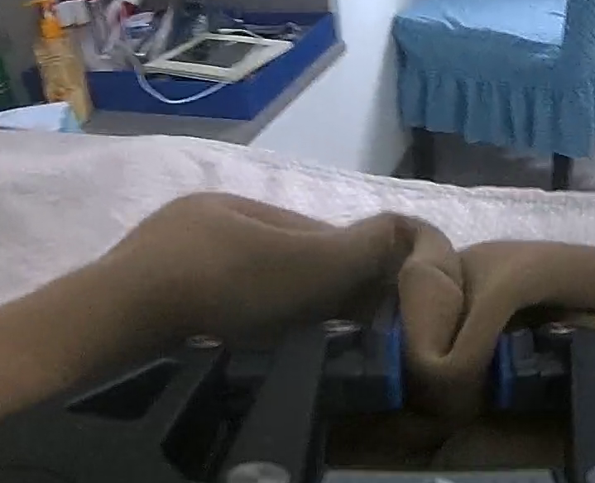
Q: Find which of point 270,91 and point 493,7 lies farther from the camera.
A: Point 493,7
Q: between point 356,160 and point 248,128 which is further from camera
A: Point 356,160
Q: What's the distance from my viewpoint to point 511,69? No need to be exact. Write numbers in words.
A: One hundred sixteen centimetres
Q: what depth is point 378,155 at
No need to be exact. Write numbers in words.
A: One hundred thirty-four centimetres
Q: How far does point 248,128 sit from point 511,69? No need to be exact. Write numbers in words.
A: Sixty-three centimetres
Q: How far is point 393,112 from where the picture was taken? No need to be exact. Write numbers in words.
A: One hundred thirty-nine centimetres
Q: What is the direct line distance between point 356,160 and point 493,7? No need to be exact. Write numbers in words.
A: Forty-seven centimetres
